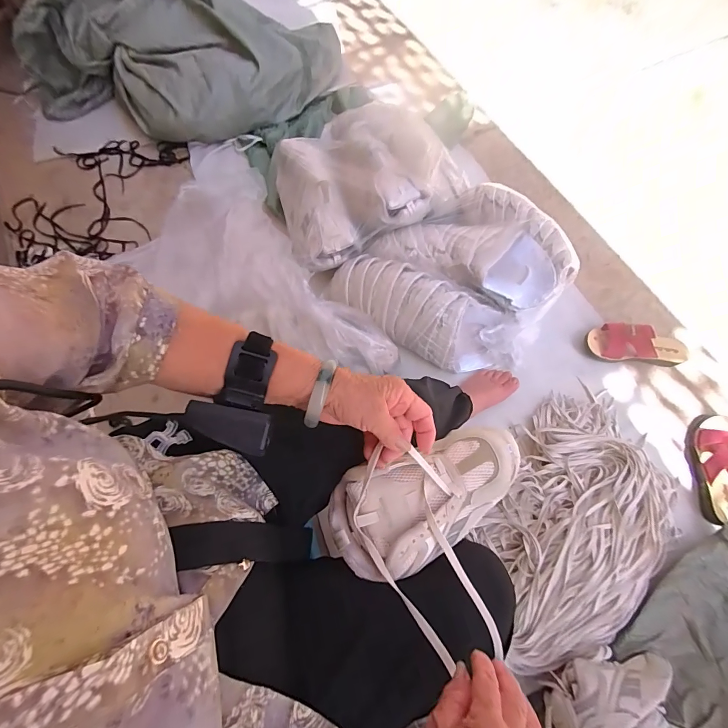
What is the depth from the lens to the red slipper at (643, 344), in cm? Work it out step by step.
Edges: (585, 340), (687, 348)
Actual span across the view ≈ 24.0 cm
Span in the image = sqrt((687 - 585)^2 + (348 - 340)^2) = 102 px
Focal length ≈ 370 px
Distance from the camera = focal length * actual span / span in the image = 370 * 24.0 / 102 = 87.1 cm
